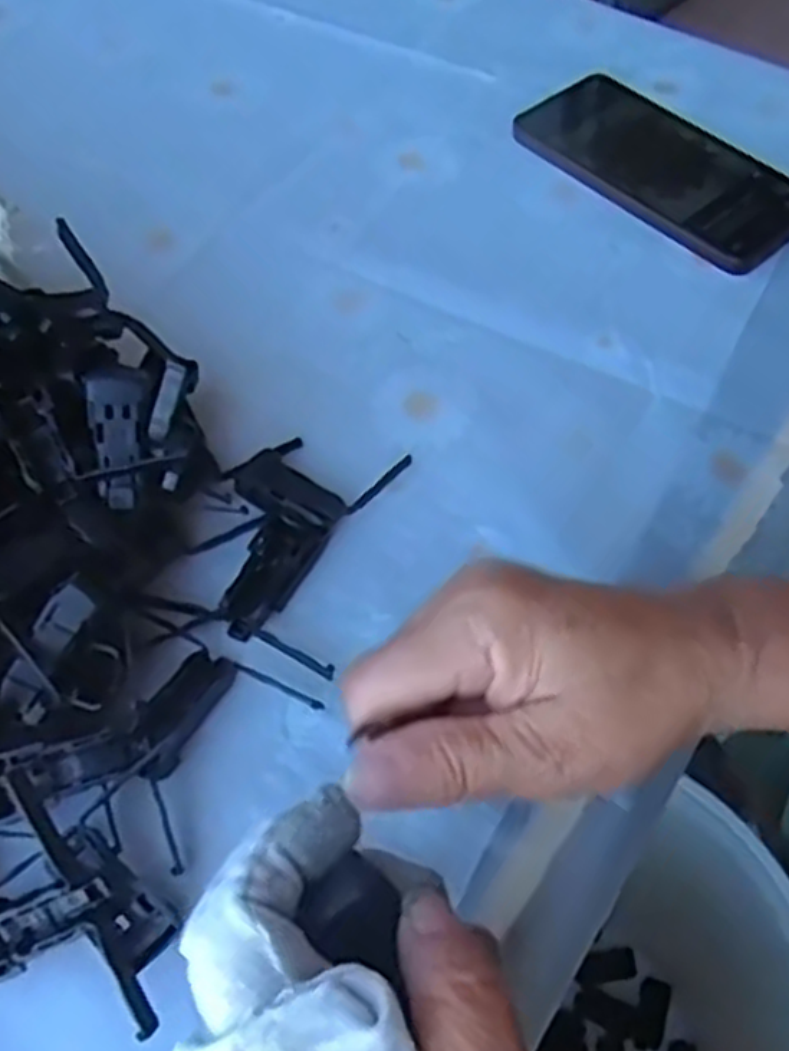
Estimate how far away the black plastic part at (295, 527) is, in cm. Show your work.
Edge pixels: (406, 454), (242, 639)
True size ≈ 9.8 cm
Size in pixels = √((406 - 242)² + (639 - 454)²) = 247 px
Focal length ≈ 940 px
Depth = focal length · true size / size in pixels = 940 · 9.8 / 247 = 37.3 cm
